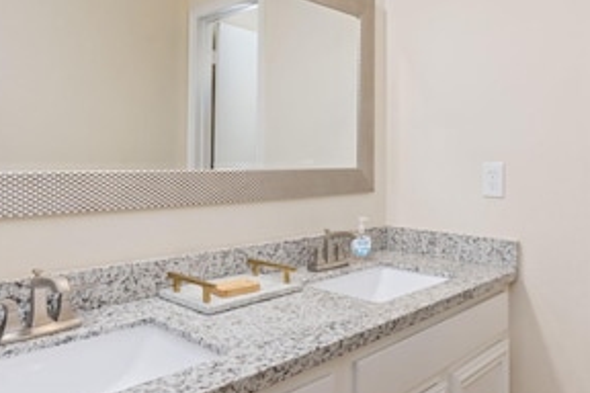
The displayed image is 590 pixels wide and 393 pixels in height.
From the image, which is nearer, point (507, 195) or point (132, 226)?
point (132, 226)

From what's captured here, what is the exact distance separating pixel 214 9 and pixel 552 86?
1131 millimetres

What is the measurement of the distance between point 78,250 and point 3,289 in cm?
18

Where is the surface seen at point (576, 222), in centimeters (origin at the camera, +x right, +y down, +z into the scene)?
(93, 8, 163)

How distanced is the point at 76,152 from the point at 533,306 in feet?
4.99

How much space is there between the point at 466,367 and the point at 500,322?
267mm

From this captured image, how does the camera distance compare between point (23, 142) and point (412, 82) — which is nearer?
point (23, 142)

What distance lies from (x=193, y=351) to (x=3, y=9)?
2.89ft

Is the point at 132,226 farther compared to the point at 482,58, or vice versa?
the point at 482,58

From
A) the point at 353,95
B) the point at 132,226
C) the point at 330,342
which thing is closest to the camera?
the point at 330,342

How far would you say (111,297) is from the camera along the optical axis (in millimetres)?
1336

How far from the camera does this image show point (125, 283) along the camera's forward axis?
4.47 feet

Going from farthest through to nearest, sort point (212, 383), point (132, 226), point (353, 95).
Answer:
point (353, 95) > point (132, 226) > point (212, 383)

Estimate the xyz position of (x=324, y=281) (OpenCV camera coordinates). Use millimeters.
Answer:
(105, 269, 1664)

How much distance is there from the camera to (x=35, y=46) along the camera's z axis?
4.12ft

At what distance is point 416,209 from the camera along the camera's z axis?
2075mm

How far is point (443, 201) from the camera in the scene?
77.8 inches

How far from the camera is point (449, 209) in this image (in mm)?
1958

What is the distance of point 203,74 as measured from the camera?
1.56 meters

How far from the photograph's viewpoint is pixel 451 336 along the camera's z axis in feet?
4.87

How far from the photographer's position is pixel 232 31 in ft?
5.28

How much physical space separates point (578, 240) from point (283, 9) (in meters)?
1.26

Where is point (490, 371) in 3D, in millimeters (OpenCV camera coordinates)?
(649, 570, 1672)
